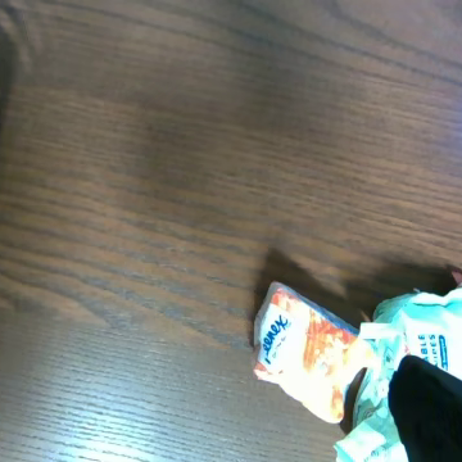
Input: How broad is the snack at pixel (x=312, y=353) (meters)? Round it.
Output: approx. 0.06 m
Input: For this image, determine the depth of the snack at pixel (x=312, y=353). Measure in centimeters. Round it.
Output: approx. 22 cm
